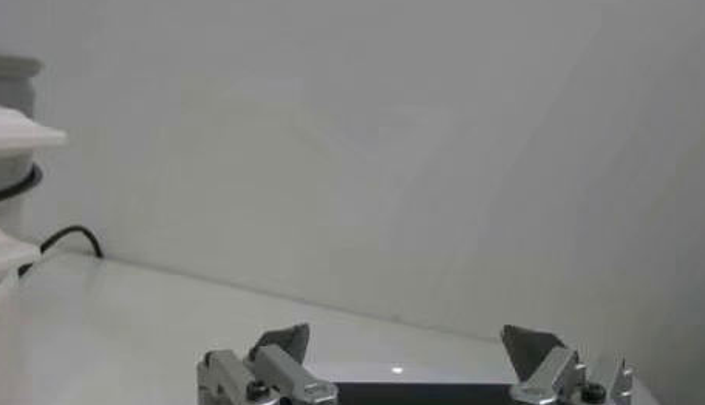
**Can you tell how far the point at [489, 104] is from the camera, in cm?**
51 centimetres

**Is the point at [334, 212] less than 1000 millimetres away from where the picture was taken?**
yes

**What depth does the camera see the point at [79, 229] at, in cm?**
60 centimetres

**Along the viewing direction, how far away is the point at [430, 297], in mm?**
551 millimetres

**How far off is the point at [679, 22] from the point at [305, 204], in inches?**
16 inches

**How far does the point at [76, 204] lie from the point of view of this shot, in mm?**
612 millimetres

